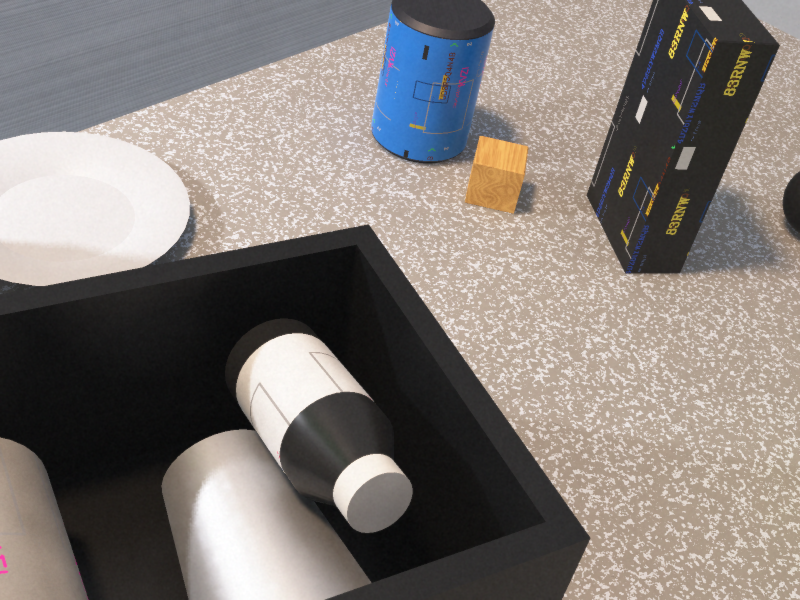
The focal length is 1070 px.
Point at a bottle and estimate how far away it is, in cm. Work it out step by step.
Pixel: (318, 423)
Edges: (275, 458), (367, 395)
Size in the image = √((367 - 275)² + (458 - 395)²) = 112 px
Real size ≈ 4.8 cm
Depth = focal length · real size / size in the image = 1070 · 4.8 / 112 = 45.9 cm
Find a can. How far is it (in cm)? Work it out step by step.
Pixel: (431, 77)
Edges: (380, 70), (479, 86)
Size in the image = √((479 - 380)² + (86 - 70)²) = 100 px
Real size ≈ 7.2 cm
Depth = focal length · real size / size in the image = 1070 · 7.2 / 100 = 77.0 cm
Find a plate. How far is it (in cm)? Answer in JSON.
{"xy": [84, 207], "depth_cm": 69.2}
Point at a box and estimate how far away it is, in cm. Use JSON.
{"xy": [677, 127], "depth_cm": 66.2}
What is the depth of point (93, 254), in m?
0.660
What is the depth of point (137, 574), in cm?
50.3
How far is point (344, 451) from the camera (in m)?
0.439
